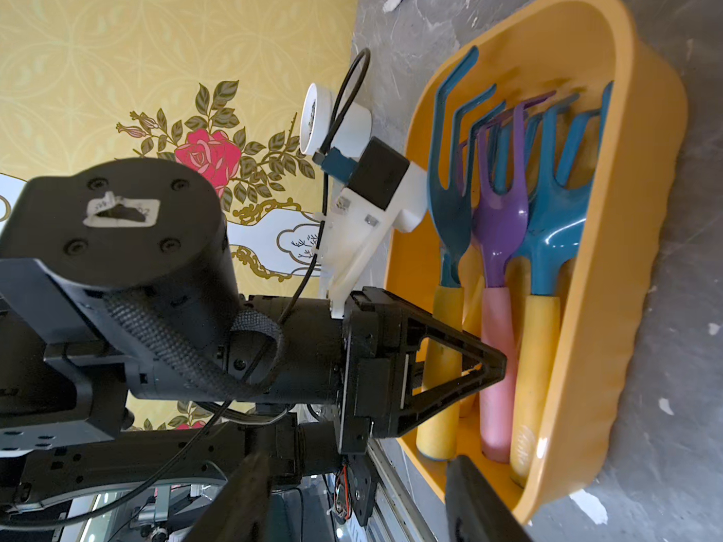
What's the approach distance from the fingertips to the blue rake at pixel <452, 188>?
15.2 centimetres.
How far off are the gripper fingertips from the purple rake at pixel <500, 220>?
17.1 centimetres.
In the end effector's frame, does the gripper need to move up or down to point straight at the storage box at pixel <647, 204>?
Up.
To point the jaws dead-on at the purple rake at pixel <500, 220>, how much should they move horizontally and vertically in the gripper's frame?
Right: 9.1 centimetres, then up: 2.0 centimetres.
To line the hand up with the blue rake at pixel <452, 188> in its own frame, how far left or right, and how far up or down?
Right: 6.1 centimetres, then up: 3.7 centimetres.
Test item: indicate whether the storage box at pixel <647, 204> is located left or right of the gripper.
Right.
